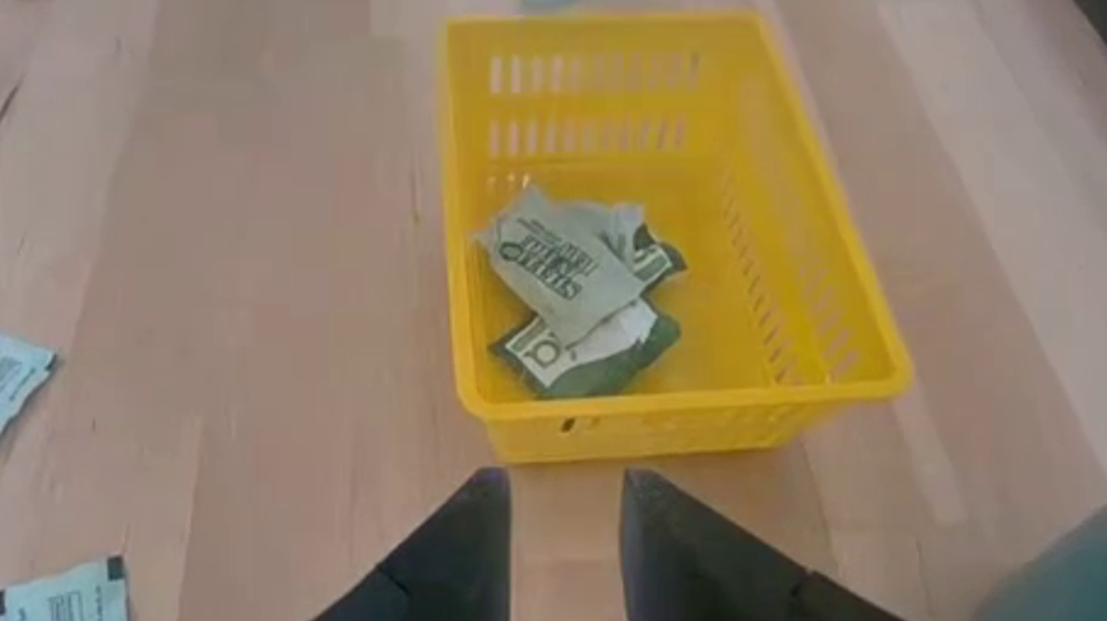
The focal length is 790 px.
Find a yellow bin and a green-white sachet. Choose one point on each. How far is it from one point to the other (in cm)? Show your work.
Yellow bin: pixel (614, 111), depth ≈ 28.6 cm
Green-white sachet: pixel (560, 265), depth ≈ 26.1 cm
Offset across the image ≈ 6.4 cm
Depth offset = 28.6 − 26.1 = 2.5 cm
Distance = √(offset across the image² + depth offset²) = √(6.4² + 2.5²) = 6.9 cm
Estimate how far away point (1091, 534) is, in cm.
17.7
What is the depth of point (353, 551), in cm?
22.5
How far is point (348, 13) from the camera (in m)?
0.35
